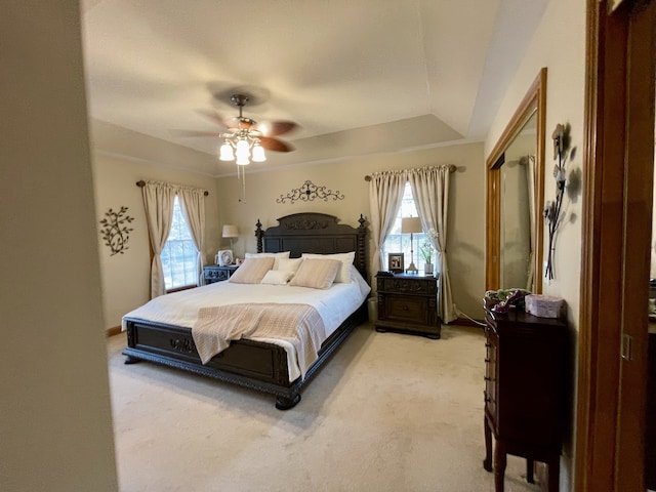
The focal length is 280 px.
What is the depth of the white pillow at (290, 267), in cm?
399.5
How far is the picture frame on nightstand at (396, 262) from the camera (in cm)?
396.9
